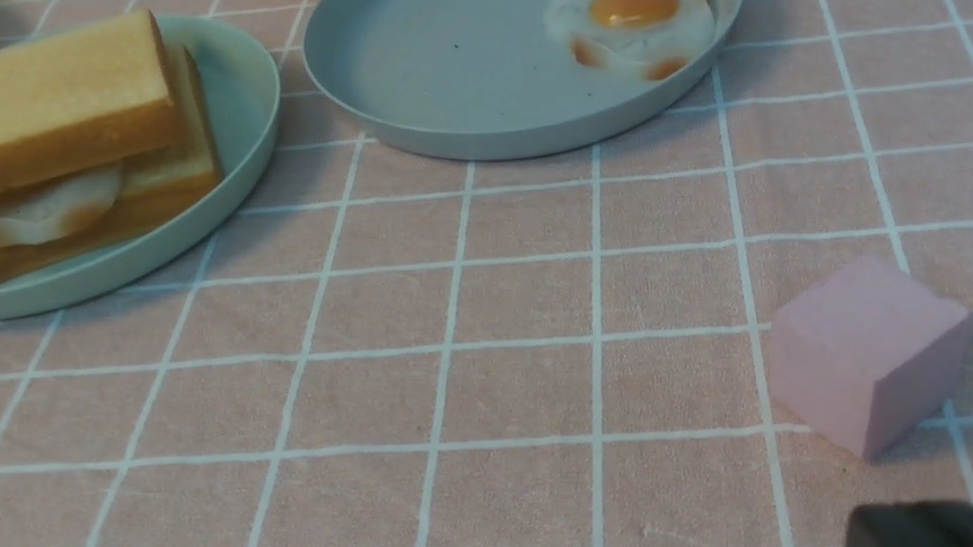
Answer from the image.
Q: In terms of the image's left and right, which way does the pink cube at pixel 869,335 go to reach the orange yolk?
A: Left.
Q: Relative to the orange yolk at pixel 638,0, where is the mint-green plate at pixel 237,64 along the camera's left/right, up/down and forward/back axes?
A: 17.4 cm to the left / 2.5 cm down / 0.9 cm forward.
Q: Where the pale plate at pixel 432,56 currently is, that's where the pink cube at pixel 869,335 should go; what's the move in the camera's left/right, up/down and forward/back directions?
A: 12.3 cm to the left / 12.1 cm up / 19.0 cm forward.
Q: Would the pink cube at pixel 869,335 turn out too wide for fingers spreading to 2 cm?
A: Yes.
